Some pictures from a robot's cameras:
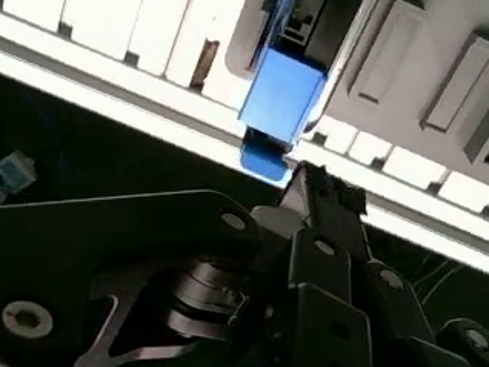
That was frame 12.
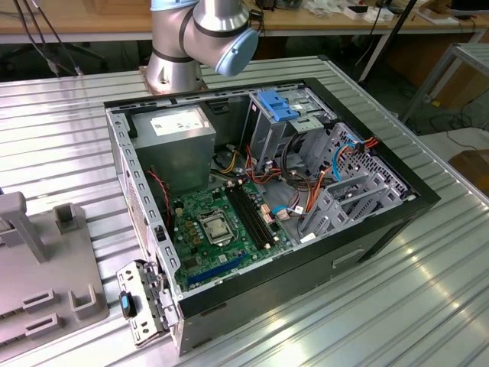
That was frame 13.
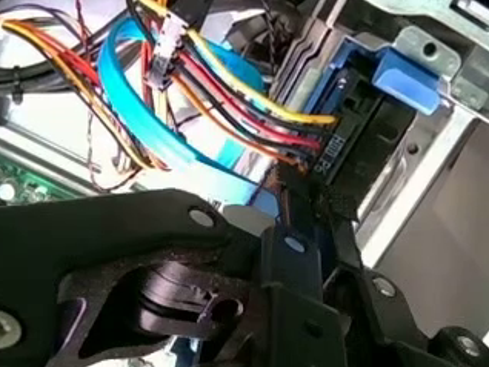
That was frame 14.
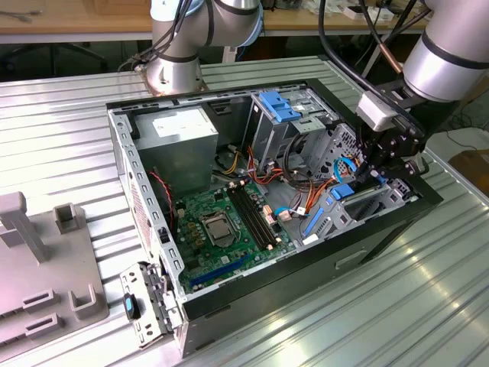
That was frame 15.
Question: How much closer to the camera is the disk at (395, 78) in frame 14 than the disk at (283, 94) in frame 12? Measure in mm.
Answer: 46

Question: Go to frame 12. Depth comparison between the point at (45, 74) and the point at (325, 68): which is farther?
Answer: point at (45, 74)

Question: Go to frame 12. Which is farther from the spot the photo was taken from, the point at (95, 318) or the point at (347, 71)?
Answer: point at (347, 71)

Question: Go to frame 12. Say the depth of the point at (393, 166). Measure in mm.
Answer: 374

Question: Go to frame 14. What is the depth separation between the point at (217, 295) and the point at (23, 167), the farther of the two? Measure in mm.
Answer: 214

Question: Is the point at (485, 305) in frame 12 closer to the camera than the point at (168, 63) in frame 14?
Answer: no

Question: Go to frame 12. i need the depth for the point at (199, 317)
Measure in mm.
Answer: 111

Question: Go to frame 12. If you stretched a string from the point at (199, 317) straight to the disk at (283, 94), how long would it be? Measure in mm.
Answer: 104

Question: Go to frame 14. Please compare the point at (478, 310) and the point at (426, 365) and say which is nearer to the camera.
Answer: point at (426, 365)

